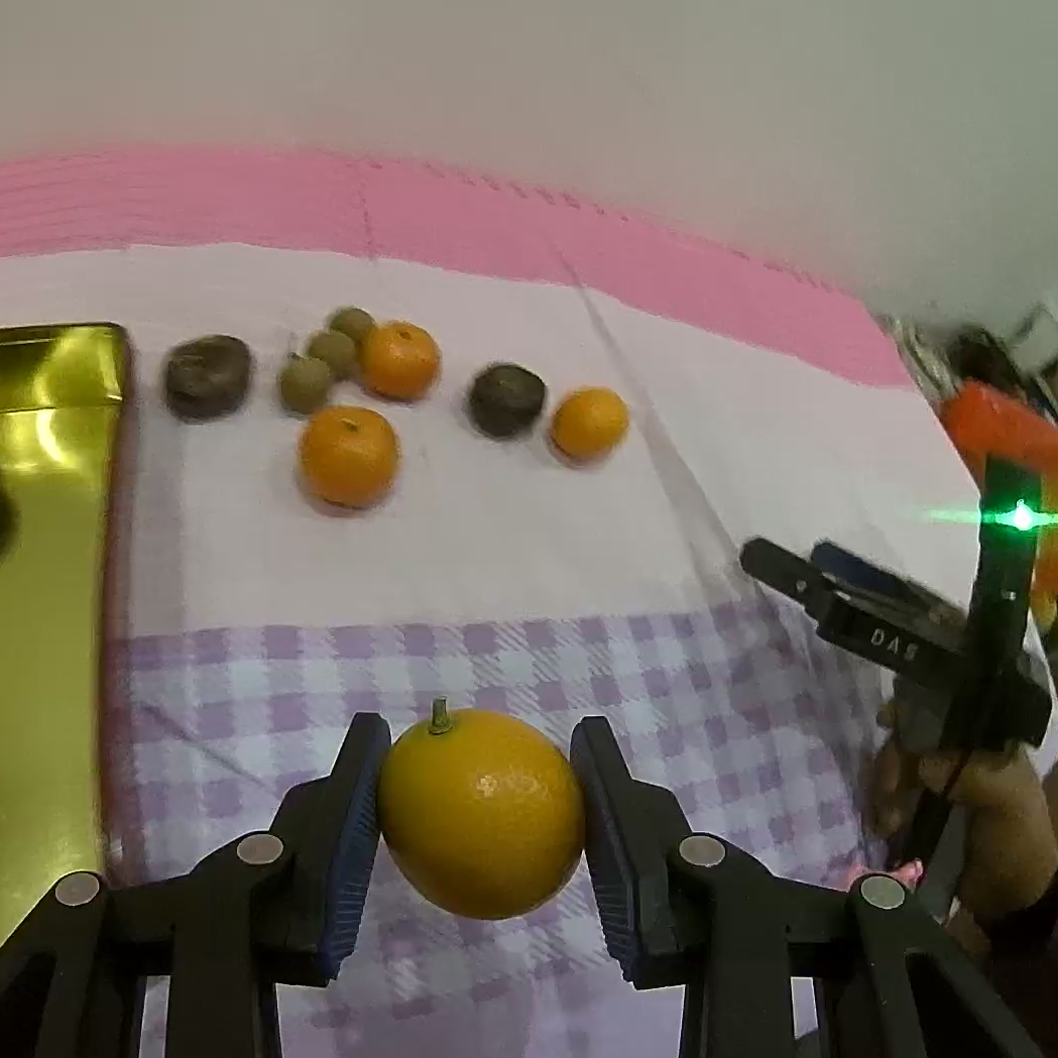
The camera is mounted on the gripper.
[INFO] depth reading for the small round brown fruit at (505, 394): 28.7 centimetres
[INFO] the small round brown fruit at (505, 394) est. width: 3.6 centimetres
